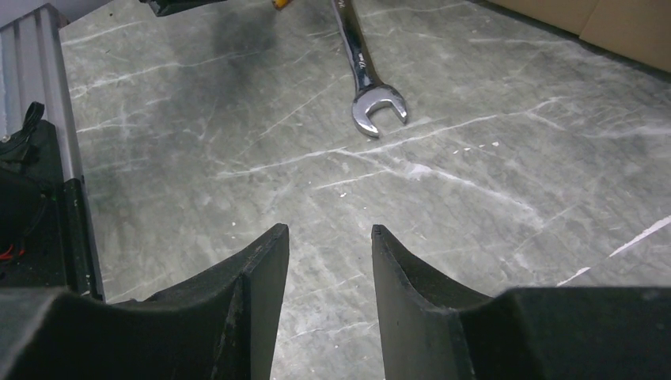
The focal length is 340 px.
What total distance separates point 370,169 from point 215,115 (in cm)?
15.7

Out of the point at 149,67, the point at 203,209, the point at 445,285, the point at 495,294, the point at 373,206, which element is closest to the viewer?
the point at 445,285

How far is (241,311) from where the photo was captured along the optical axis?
0.080 metres

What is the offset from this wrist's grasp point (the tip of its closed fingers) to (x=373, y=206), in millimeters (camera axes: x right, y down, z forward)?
(29, -5, 106)

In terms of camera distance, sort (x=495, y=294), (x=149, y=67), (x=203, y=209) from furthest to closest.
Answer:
(x=149, y=67) > (x=203, y=209) > (x=495, y=294)

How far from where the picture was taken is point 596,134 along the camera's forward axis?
24.3cm

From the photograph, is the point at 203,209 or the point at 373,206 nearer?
the point at 373,206

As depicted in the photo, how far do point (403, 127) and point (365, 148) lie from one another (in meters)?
0.035

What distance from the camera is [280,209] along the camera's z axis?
268 millimetres

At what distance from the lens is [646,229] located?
21.5 cm

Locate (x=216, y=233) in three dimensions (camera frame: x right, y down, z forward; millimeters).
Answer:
(-99, 35, 271)

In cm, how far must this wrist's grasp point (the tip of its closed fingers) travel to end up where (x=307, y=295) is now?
10.8

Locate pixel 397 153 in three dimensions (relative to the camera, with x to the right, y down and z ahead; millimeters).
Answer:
(43, -27, 267)

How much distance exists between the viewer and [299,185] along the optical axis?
10.75 inches

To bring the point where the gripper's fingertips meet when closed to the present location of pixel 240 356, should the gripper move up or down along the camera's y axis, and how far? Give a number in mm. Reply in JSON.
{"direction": "down", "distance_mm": 20}

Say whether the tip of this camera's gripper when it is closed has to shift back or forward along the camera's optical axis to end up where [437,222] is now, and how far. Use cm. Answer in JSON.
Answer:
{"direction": "forward", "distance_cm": 9.2}

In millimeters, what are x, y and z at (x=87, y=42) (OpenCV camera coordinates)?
(-298, -171, 397)

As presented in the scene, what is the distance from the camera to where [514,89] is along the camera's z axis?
0.882ft

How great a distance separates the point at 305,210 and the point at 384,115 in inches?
3.97

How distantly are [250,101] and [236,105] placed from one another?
14mm

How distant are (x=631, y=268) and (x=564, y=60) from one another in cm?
16.3

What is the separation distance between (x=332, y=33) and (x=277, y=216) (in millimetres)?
184

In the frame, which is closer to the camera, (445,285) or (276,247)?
(445,285)

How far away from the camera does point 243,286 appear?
0.269 ft

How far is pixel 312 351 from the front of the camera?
0.739ft

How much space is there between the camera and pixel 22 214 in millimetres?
279
